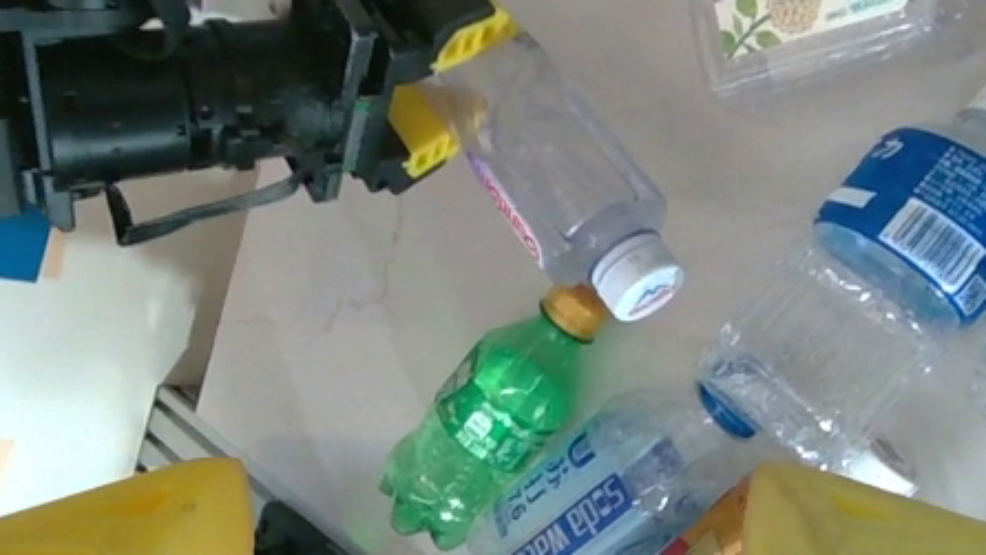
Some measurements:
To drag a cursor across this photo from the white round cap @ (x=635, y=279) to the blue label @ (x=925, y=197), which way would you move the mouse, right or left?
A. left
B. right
B. right

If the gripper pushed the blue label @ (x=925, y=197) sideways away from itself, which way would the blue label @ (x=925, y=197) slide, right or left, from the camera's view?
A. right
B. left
A. right

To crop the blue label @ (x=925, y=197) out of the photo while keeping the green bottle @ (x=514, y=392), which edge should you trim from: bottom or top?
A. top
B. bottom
A. top

